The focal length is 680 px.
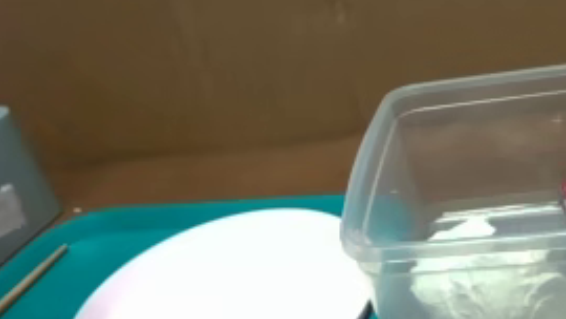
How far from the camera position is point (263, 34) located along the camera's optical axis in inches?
24.95

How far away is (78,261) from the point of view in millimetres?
559

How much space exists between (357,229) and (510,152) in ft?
0.56

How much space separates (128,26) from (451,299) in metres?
0.47

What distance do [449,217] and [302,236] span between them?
3.97 inches

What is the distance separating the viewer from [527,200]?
0.44 metres

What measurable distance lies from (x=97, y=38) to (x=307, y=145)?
0.22 meters

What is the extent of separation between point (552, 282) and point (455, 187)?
18.1 centimetres

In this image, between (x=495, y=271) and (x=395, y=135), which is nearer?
(x=495, y=271)

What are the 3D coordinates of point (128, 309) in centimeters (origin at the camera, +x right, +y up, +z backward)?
(-9.3, -9.4, -45.8)

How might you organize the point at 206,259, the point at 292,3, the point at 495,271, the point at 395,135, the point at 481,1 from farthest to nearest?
the point at 292,3 → the point at 481,1 → the point at 206,259 → the point at 395,135 → the point at 495,271

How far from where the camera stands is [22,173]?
24.53 inches

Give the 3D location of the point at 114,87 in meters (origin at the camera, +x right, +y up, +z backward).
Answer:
(-0.159, 0.071, -0.706)

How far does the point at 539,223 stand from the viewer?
424mm

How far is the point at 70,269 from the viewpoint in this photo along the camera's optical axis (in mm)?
549

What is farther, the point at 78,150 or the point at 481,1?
the point at 78,150

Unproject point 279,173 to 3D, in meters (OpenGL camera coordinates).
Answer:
(0.000, -0.012, -0.619)

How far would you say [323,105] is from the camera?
65.2 cm

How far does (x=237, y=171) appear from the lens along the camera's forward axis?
64.7cm

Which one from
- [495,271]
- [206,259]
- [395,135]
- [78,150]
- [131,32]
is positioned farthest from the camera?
[78,150]

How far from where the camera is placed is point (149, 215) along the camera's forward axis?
577 millimetres

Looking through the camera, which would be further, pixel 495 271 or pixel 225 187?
pixel 225 187

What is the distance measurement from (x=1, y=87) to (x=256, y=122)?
26.4 cm
